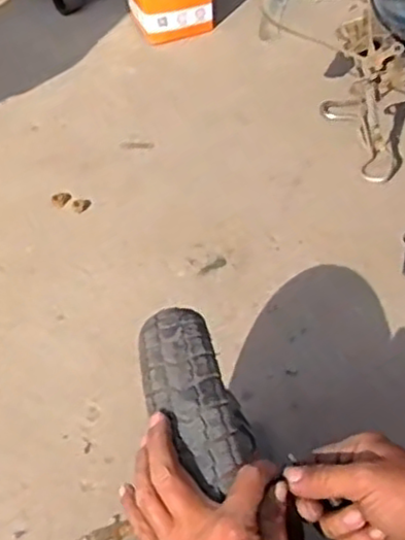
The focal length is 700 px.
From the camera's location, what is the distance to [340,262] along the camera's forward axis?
1009mm

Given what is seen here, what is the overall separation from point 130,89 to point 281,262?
522mm

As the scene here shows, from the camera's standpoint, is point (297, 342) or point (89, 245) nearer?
point (297, 342)

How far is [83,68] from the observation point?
4.521 ft

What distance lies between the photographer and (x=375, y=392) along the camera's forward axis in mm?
893

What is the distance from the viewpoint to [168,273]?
106.0 cm

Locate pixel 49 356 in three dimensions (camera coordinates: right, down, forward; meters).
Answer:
(-0.212, 0.120, 0.996)

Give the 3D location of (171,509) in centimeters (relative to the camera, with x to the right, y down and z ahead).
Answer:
(-2.0, 15.9, 47.0)

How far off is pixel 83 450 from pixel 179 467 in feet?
1.465

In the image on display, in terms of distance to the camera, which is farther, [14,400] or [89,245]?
[89,245]

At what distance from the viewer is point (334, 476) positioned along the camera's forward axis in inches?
18.97

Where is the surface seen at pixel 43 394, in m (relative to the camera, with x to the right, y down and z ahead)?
(-0.213, 0.167, 0.960)

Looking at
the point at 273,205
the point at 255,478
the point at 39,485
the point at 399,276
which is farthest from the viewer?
the point at 273,205

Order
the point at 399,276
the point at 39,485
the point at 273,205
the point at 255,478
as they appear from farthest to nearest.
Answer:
the point at 273,205 > the point at 399,276 > the point at 39,485 > the point at 255,478

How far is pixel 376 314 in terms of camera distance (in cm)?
95.8

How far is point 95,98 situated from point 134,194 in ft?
0.900

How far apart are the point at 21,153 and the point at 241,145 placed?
39.1cm

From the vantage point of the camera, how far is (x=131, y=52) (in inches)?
54.68

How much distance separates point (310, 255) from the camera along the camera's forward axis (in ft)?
3.386

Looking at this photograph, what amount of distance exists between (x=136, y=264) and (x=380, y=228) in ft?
1.228

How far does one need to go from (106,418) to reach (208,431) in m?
0.437

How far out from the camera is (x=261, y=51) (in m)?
1.296

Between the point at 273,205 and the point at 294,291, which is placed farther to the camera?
the point at 273,205
